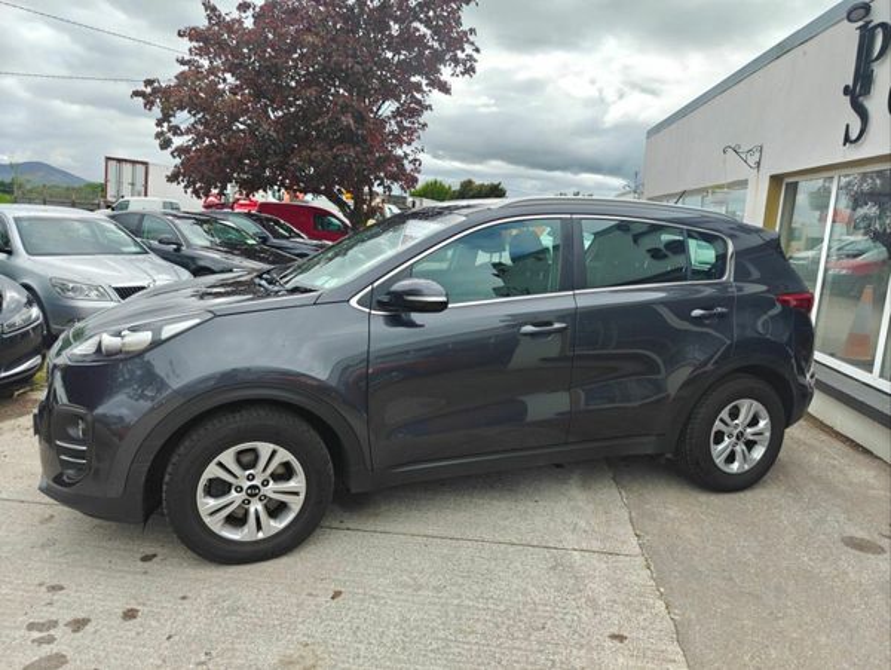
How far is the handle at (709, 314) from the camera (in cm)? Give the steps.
Opposite edges: (689, 315), (728, 312)
Physical span ≈ 20.9 cm
Span in the image = √((728 - 689)² + (315 - 312)²) = 39 px
Focal length ≈ 620 px
Distance from the camera = focal length × physical span / span in the image = 620 × 20.9 / 39 = 332.3 cm
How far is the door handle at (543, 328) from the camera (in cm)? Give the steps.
Opposite edges: (519, 331), (568, 326)
Physical span ≈ 23.8 cm
Span in the image = √((568 - 519)² + (331 - 326)²) = 49 px
Distance from the camera = focal length × physical span / span in the image = 620 × 23.8 / 49 = 301.1 cm
